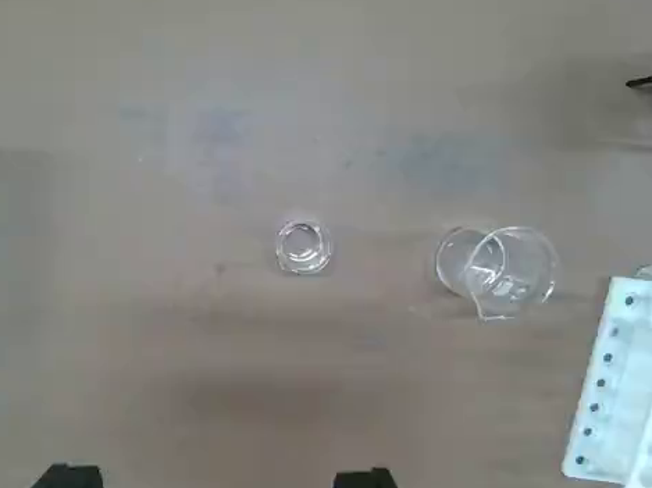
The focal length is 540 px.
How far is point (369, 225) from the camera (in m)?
0.54
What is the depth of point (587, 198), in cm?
53.1
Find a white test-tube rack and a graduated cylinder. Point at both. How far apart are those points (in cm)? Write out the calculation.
White test-tube rack: at (642, 415), depth ≈ 50.4 cm
Graduated cylinder: at (496, 267), depth ≈ 54.2 cm
Offset across the image ≈ 18.8 cm
Depth offset = 54.2 - 50.4 = 3.8 cm
Distance = sqrt(offset across the image^2 + depth offset^2) = sqrt(18.8^2 + 3.8^2) = 19.2 cm
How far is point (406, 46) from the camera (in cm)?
50.4
